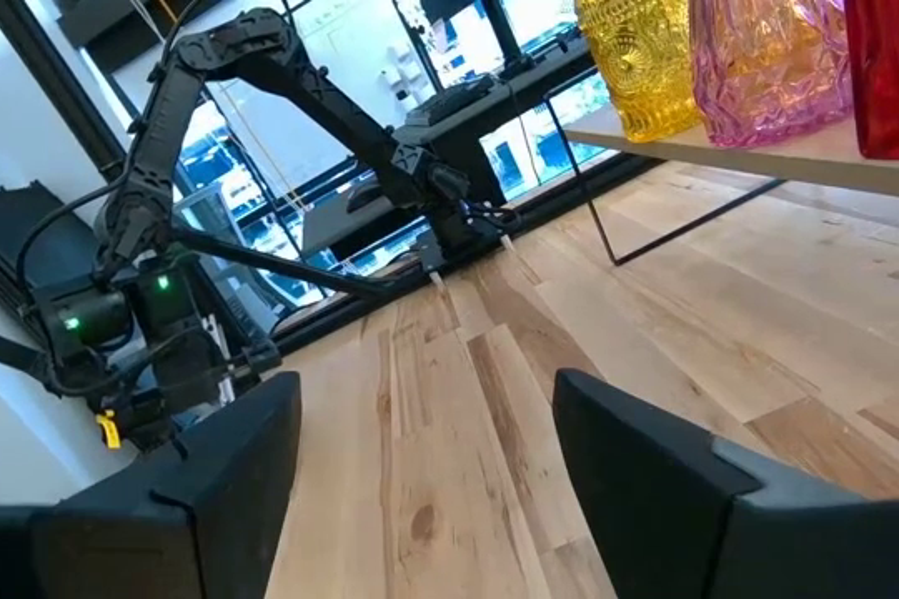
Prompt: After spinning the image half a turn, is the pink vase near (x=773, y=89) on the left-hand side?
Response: yes

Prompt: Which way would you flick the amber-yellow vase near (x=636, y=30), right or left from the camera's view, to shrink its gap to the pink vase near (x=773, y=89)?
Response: right

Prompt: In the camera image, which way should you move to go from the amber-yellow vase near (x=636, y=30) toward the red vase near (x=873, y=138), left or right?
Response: right

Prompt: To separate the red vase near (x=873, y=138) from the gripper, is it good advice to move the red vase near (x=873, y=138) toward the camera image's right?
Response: yes

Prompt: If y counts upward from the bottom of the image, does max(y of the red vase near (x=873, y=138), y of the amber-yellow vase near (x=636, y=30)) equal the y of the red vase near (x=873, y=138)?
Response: no

